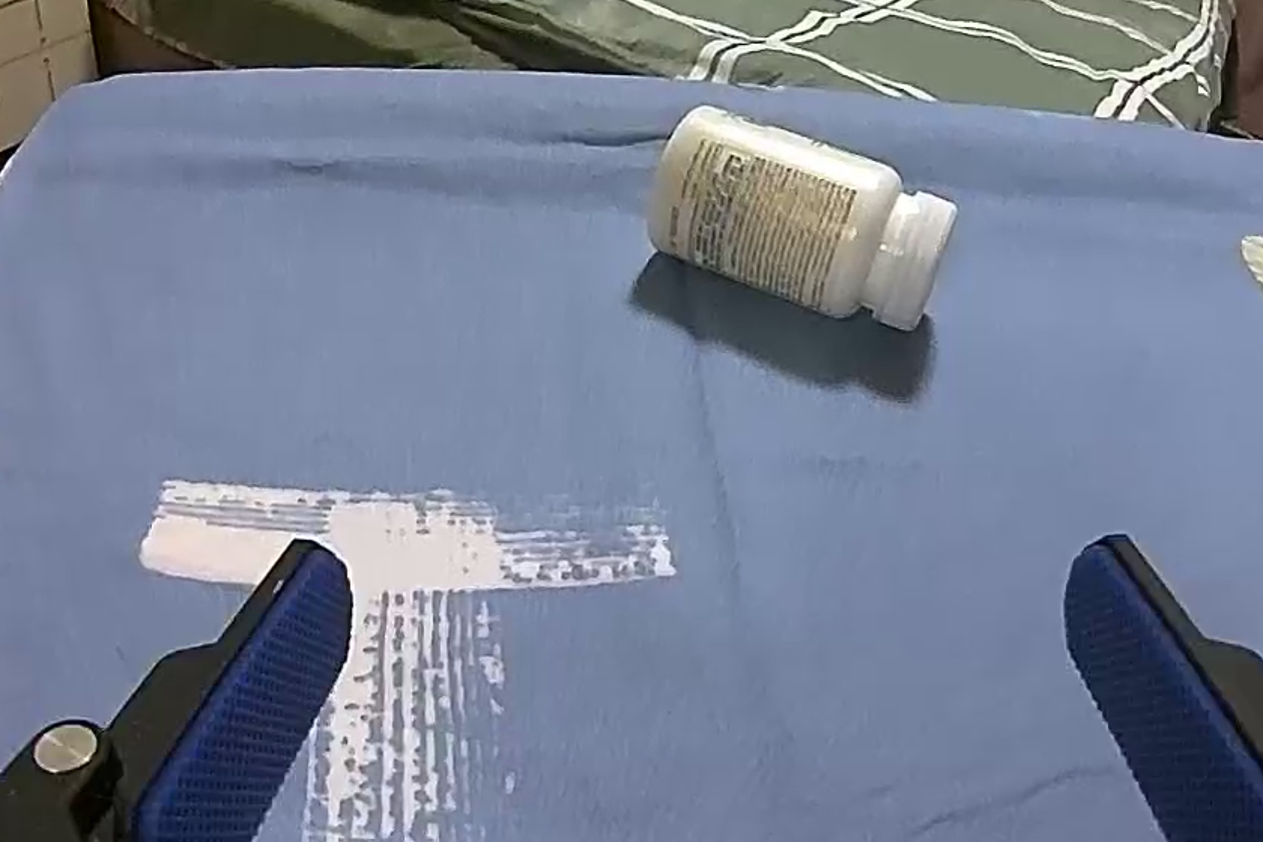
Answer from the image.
The white jar at x=784, y=214 less wide than 93 mm?

Yep

The white jar at x=784, y=214: how long?

80 mm

